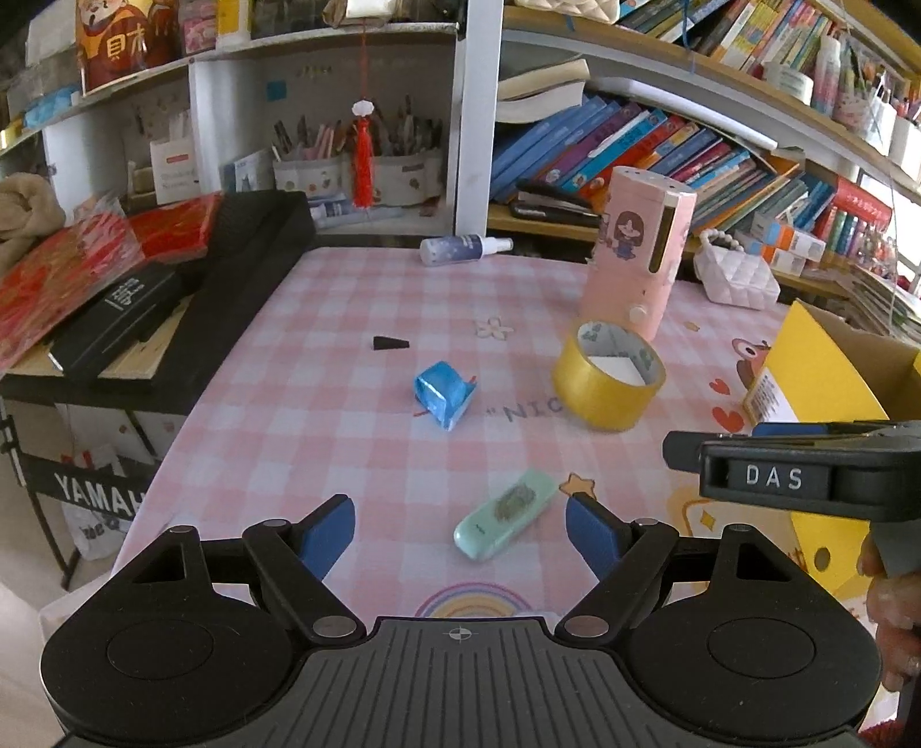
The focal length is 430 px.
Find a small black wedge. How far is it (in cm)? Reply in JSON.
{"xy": [392, 344], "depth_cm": 37.2}
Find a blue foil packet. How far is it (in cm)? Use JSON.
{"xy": [444, 395], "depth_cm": 30.3}
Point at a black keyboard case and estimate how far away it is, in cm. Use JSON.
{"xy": [120, 316], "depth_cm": 30.7}
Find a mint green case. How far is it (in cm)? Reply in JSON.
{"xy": [505, 514], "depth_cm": 23.4}
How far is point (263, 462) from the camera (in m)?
0.270
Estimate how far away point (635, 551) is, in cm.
8.2
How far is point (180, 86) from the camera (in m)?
0.562
